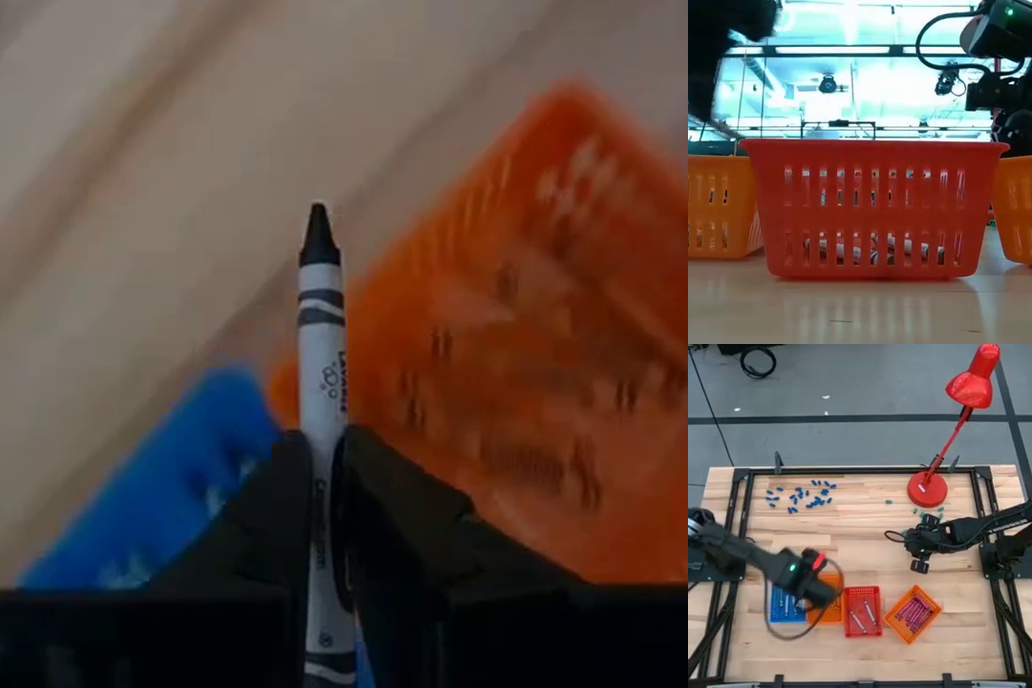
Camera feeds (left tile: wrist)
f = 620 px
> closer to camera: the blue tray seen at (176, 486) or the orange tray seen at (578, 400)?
The blue tray is the nearer one.
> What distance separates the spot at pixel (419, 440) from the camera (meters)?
0.219 meters or so.
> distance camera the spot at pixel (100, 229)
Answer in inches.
8.8 inches or so.
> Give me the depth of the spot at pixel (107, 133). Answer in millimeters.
Looks like 220 millimeters.
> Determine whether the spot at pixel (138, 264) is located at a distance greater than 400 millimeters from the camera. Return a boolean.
False
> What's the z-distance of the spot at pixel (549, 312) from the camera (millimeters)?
That's 214 millimeters.
